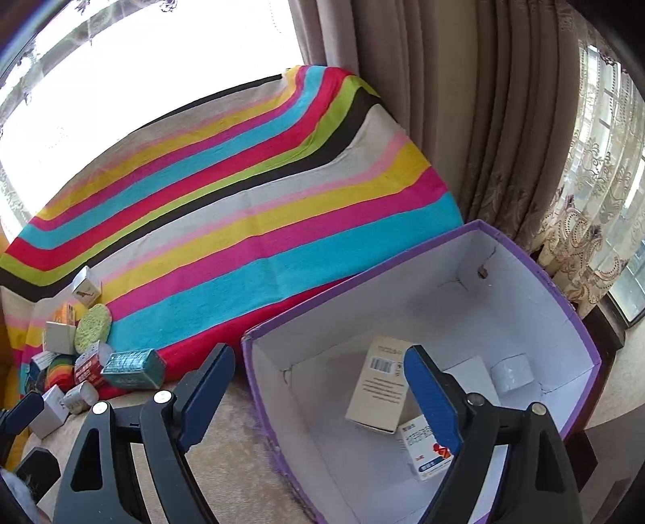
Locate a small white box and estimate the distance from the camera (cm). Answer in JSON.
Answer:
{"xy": [512, 373], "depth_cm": 21.2}

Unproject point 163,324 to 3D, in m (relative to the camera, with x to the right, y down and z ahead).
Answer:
(-0.168, 0.050, 0.230)

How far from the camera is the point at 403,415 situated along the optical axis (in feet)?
0.71

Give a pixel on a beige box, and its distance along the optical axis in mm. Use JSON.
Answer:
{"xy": [379, 383], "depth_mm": 223}

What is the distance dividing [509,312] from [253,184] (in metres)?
0.43

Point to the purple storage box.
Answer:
(564, 306)

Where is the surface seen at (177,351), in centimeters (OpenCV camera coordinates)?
(-13.6, 7.0, 20.6)

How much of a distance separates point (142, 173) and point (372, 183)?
0.52 m

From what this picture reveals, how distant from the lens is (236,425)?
16.6cm

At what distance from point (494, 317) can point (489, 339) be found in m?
0.04

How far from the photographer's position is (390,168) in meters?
0.33

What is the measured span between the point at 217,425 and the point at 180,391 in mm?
117

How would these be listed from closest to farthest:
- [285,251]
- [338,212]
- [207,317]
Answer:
1. [207,317]
2. [285,251]
3. [338,212]

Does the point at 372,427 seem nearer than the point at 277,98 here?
Yes

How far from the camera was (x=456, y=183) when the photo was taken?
2.615 feet

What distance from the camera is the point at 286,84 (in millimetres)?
483

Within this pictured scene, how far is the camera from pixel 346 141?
37.0 cm

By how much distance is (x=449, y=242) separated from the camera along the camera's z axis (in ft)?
0.85

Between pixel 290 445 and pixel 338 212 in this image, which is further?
pixel 338 212

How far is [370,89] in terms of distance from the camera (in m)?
0.32
